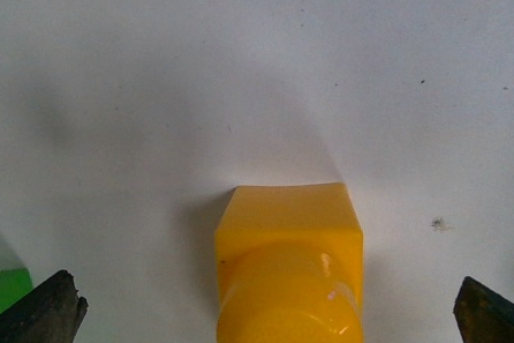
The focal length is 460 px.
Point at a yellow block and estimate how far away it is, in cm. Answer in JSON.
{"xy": [288, 240], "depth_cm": 9.4}
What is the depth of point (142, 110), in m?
0.13
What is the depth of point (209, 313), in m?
0.14
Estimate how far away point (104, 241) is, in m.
0.14
